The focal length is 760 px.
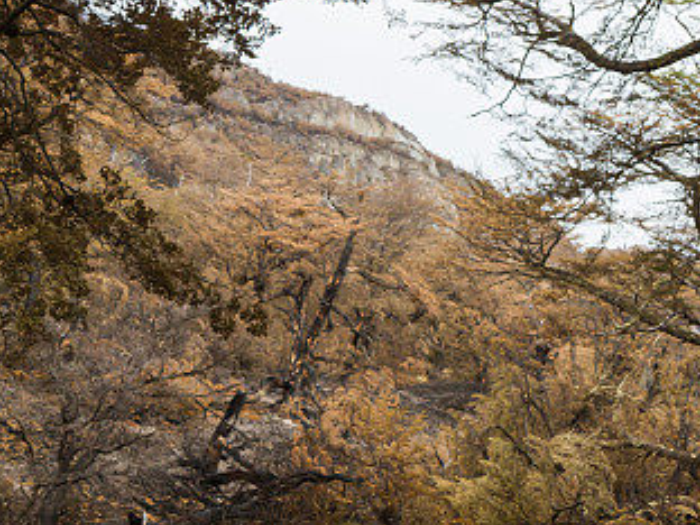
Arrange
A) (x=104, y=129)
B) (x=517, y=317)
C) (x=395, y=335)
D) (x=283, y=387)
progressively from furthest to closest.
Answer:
(x=395, y=335), (x=517, y=317), (x=283, y=387), (x=104, y=129)

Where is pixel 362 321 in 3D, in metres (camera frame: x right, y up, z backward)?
(0.55, -2.02, -25.75)

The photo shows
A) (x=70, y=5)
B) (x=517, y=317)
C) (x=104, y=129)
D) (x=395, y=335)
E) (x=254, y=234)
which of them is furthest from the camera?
(x=395, y=335)

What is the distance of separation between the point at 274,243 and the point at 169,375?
12.9 m

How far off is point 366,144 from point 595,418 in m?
56.9

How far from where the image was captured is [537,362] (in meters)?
15.0

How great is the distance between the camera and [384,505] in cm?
1034

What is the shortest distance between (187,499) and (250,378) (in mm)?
7507

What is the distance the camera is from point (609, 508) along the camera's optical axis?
28.6 ft

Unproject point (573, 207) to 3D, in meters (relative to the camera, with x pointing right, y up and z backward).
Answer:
(3.07, 0.74, -10.01)

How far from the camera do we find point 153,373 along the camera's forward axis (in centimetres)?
951

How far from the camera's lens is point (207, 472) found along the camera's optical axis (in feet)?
34.2

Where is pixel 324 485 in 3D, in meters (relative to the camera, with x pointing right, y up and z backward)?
(-0.26, -2.67, -9.18)

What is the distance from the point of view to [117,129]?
393 inches

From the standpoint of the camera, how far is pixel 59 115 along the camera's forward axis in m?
6.66

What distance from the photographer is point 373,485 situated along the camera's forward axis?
10344mm

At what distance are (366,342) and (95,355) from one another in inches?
647

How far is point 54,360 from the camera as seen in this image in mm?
9299

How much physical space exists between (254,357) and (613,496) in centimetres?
1224

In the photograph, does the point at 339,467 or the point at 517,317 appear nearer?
the point at 339,467

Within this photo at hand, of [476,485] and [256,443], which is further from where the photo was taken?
[256,443]

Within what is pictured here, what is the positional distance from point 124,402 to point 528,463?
15.6 feet
